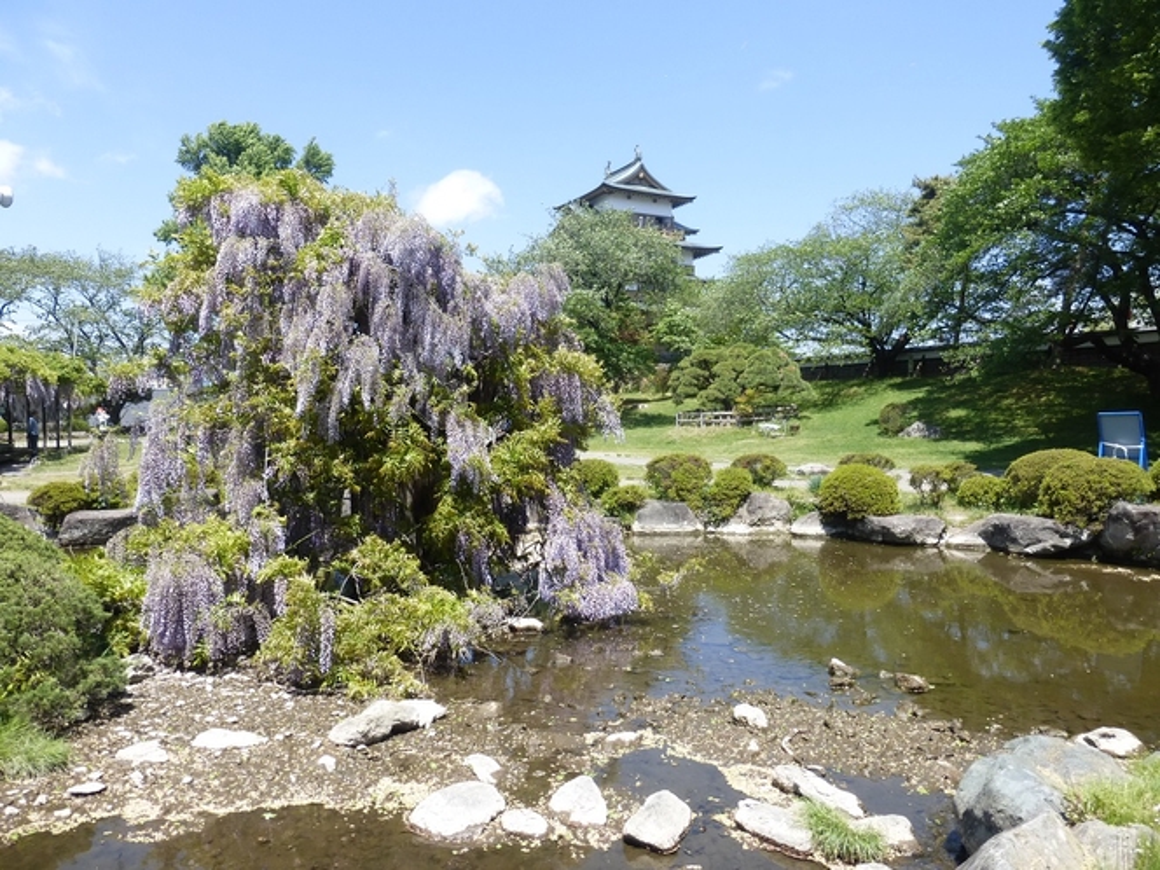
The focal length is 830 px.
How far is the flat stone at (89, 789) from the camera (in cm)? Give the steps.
Edges: (68, 793), (106, 785)
True size ~ 26.4 cm
Size in pixels = sqrt((106 - 68)**2 + (793 - 785)**2) = 39 px
Depth = focal length * true size / size in pixels = 830 * 26.4 / 39 = 561.8 cm
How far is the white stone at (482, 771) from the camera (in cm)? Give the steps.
Edges: (463, 759), (500, 772)
True size ~ 29.3 cm
Size in pixels = sqrt((500 - 463)**2 + (772 - 759)**2) = 39 px
Depth = focal length * true size / size in pixels = 830 * 29.3 / 39 = 623.6 cm
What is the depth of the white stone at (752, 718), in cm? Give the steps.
Edges: (732, 709), (768, 722)
True size ~ 34.3 cm
Size in pixels = sqrt((768 - 732)**2 + (722 - 709)**2) = 38 px
Depth = focal length * true size / size in pixels = 830 * 34.3 / 38 = 749.2 cm
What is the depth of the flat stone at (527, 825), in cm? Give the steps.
Edges: (499, 818), (549, 827)
True size ~ 32.9 cm
Size in pixels = sqrt((549 - 499)**2 + (827 - 818)**2) = 51 px
Depth = focal length * true size / size in pixels = 830 * 32.9 / 51 = 535.4 cm
